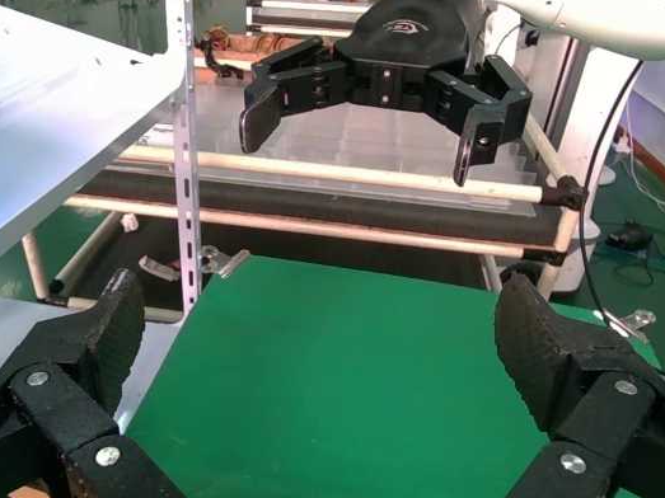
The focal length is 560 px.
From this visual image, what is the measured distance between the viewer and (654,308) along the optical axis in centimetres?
233.1

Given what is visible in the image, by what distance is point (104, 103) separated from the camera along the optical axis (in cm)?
53.5

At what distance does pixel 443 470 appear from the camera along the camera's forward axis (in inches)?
20.92

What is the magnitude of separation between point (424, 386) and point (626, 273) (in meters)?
2.242

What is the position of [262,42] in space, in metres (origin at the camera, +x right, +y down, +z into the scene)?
(-0.239, -0.699, 1.871)

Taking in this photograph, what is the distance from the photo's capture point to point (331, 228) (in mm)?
1042

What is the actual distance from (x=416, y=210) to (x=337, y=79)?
75.6 cm

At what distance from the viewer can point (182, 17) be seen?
22.77 inches

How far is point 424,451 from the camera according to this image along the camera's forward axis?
551 millimetres

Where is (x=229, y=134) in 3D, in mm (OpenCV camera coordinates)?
(-232, -257, 1232)

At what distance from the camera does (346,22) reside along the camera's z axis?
117.08 inches

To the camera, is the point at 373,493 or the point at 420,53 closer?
the point at 420,53

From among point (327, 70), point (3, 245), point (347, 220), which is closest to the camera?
point (327, 70)

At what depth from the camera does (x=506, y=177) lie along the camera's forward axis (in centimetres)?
112.9

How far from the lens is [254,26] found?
108.97 inches

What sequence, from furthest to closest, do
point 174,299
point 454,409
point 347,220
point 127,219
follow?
point 127,219, point 174,299, point 347,220, point 454,409

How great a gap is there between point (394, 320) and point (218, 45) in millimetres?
1304

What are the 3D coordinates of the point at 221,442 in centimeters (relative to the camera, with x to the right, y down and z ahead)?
(-10.9, 19.1, 53.3)

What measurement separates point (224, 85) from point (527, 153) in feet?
2.735

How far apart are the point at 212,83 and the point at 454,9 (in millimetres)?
1326

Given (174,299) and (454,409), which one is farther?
(174,299)

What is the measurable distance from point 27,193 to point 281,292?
1.382 feet

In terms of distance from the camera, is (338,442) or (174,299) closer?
(338,442)
